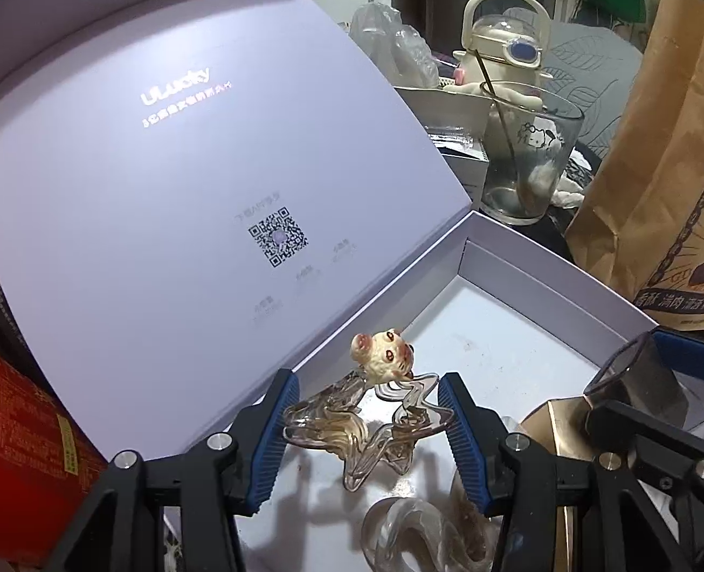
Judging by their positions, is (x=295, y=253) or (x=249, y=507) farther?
(x=295, y=253)

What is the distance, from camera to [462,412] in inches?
3.55

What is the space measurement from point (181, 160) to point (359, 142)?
84mm

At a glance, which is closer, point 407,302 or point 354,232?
point 354,232

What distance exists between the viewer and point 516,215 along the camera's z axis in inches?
10.25

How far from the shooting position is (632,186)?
0.473ft

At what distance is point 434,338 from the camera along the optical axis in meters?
0.192

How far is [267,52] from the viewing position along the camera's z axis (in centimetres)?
13.6

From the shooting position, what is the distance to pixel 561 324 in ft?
0.577

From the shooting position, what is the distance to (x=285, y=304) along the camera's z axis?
0.128 m

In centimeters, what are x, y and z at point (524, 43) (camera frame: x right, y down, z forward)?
(15.7, -22.8, 21.6)

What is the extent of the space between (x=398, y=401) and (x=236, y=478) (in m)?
0.057

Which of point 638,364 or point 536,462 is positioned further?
point 638,364

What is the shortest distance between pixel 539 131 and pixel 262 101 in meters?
0.188

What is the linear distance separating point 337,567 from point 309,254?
14.7 cm

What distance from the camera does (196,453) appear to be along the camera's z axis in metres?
0.070

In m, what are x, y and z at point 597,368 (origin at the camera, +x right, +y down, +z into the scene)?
(0.158, 0.053, 0.166)

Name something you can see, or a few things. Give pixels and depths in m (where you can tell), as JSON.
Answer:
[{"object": "cream kettle", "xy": [502, 40], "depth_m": 0.225}, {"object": "spoon", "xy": [497, 101], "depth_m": 0.191}, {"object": "clear wavy clip", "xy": [443, 549]}, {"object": "clear star-shaped hair clip", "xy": [360, 421]}, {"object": "brown paper bag", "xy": [690, 154]}, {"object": "open box", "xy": [502, 352], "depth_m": 0.182}]
